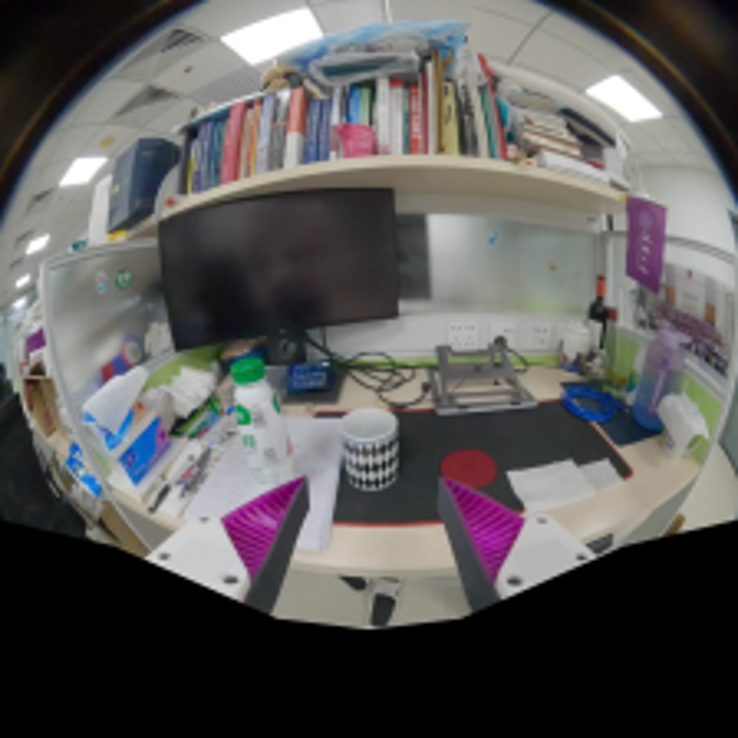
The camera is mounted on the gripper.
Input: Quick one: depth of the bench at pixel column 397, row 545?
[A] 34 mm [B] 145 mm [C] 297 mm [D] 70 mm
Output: C
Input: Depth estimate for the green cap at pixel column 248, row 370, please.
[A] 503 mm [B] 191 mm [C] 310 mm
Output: C
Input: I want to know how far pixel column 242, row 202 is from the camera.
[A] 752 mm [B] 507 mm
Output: B
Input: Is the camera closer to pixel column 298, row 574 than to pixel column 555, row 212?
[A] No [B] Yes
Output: A
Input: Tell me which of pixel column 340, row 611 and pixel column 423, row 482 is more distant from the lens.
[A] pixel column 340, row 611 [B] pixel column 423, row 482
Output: A
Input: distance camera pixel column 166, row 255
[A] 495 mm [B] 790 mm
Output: A
